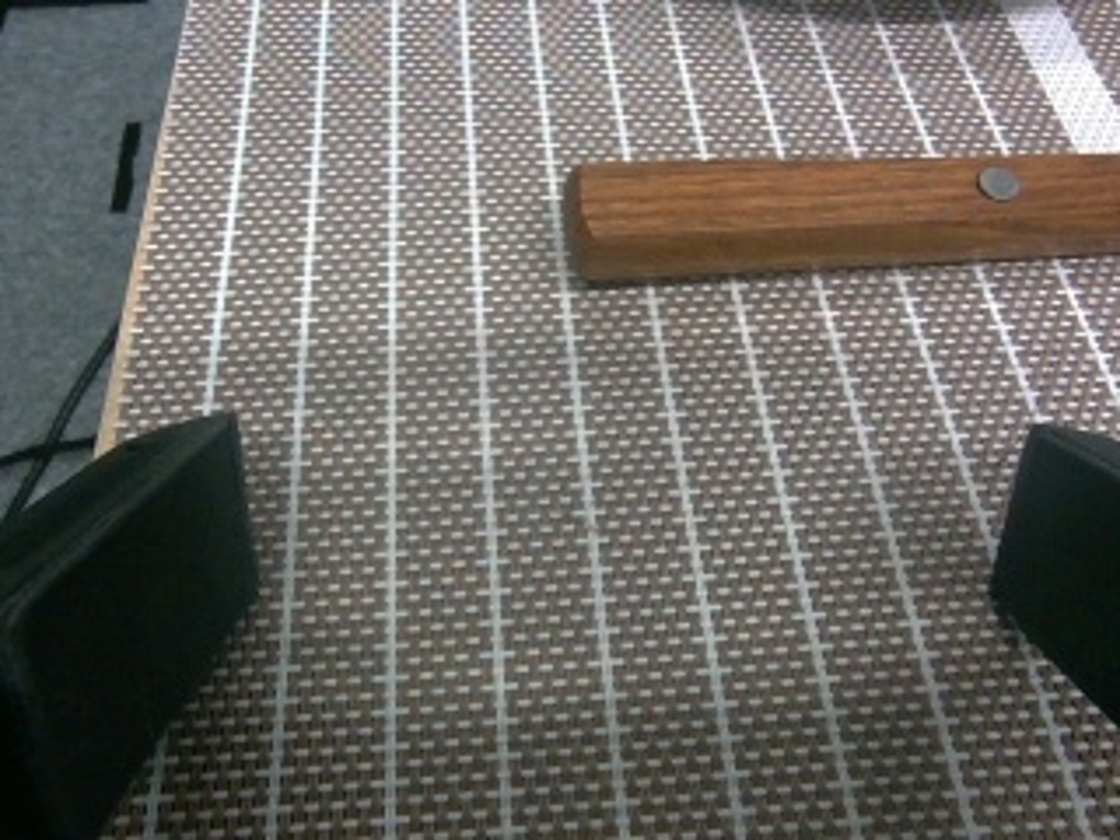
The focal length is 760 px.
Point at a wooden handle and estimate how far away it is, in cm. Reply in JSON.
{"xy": [670, 218], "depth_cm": 10.3}
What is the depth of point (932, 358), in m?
0.110
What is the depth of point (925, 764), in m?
0.087
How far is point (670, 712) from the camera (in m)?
0.089
